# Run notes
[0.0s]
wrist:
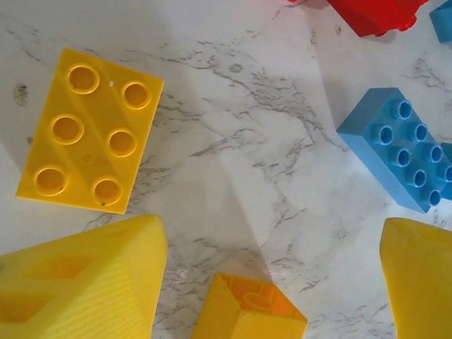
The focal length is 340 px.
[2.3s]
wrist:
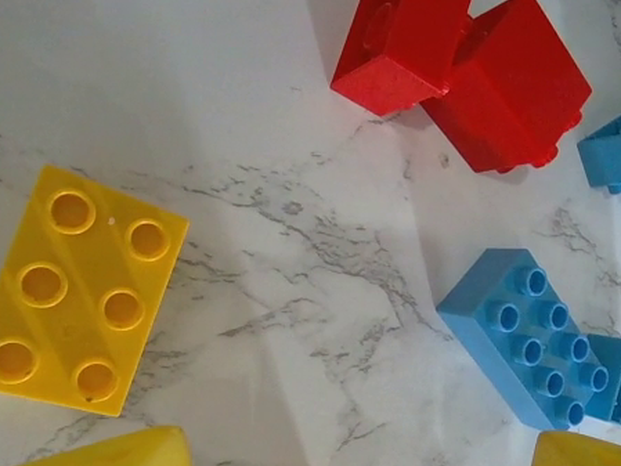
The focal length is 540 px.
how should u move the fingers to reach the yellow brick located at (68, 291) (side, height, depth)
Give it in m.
0.062 m to the left, then 0.017 m up, then 0.029 m forward.
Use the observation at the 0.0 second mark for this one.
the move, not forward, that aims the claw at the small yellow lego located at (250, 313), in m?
0.009 m to the left, then 0.048 m down.
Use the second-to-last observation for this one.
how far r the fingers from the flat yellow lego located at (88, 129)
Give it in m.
0.066 m.
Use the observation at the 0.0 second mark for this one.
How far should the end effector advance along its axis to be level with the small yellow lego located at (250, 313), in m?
0.007 m.
